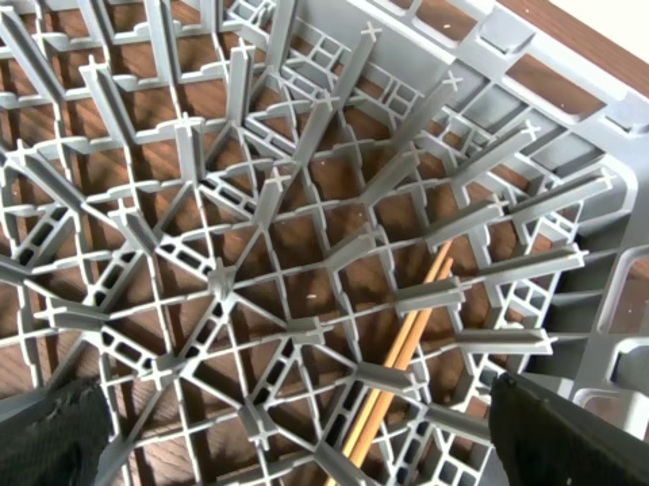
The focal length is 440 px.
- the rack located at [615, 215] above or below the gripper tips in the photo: Above.
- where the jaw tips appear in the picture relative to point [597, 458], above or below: Above.
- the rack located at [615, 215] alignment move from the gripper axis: Right 22.8 cm, down 4.5 cm.
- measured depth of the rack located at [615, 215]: 30.9 cm.
